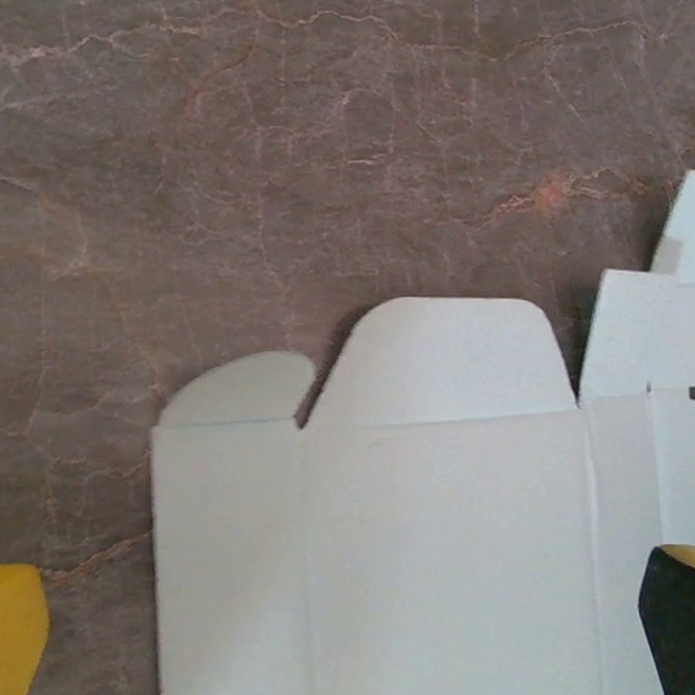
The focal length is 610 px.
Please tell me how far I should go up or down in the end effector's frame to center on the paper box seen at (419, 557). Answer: down by 6.3 centimetres
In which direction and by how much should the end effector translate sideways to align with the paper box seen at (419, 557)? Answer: right by 2.3 centimetres
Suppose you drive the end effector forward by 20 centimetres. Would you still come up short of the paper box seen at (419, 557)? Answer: nope
